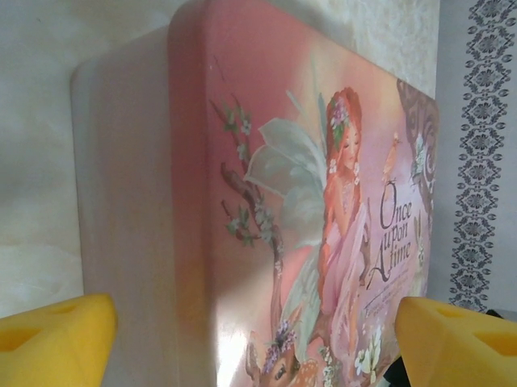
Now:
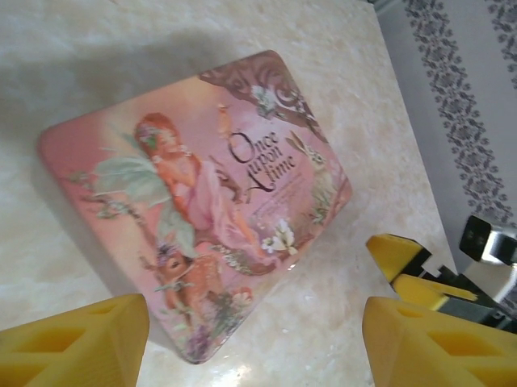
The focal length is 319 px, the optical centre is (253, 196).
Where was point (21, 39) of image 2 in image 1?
out of view
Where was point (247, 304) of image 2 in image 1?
out of view
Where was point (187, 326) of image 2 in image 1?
out of view
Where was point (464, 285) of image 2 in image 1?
out of view
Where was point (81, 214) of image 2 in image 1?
moved
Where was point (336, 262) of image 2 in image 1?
hidden
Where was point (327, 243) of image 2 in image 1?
hidden
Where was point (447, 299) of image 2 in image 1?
out of view
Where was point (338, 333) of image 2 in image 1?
hidden
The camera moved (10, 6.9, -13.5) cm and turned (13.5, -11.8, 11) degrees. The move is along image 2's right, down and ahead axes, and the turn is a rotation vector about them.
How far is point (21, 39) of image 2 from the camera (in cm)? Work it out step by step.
In image 1: out of view, so can't triangulate
Depth ~ 26.2 cm
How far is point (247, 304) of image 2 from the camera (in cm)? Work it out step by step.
In image 1: out of view, so can't triangulate
Depth ~ 24.1 cm
